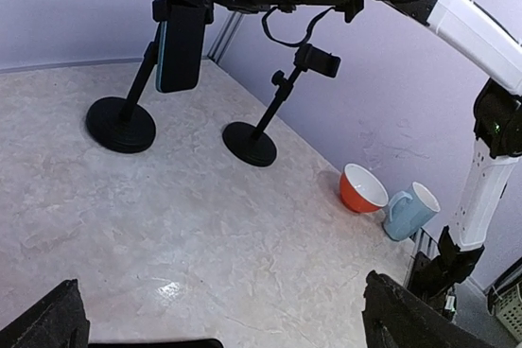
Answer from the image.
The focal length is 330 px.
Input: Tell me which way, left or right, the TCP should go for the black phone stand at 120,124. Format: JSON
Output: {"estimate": "left"}
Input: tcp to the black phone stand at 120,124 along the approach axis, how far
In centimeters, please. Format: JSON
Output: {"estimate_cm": 39.4}
